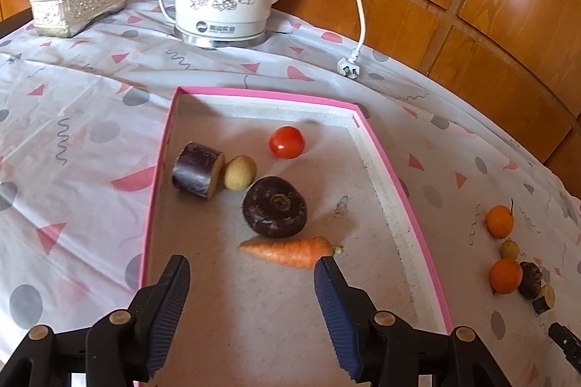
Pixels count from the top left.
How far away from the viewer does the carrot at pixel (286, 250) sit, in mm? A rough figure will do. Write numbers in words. One hundred seventy-six millimetres
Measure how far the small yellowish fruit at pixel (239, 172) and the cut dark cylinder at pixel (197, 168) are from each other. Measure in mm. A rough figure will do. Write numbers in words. Thirty-one millimetres
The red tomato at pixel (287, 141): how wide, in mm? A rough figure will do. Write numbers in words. Thirty-one millimetres
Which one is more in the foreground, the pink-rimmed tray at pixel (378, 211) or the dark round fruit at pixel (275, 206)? The dark round fruit
